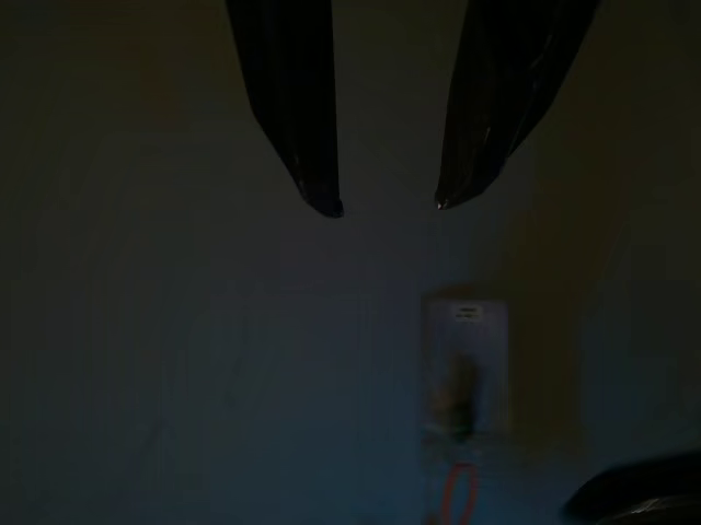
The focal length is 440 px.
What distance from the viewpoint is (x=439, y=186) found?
0.108 m

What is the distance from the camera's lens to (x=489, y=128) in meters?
0.080

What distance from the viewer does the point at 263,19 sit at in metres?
0.065

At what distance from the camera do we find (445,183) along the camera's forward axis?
0.339 feet
